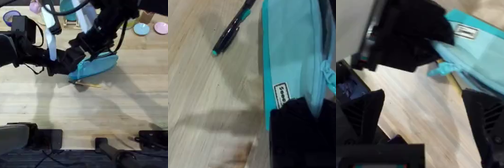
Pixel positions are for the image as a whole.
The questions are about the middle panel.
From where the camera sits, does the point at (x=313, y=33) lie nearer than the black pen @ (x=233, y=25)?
yes
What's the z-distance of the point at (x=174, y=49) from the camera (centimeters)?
28.2 centimeters
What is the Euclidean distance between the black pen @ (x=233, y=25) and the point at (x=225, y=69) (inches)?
2.7 inches
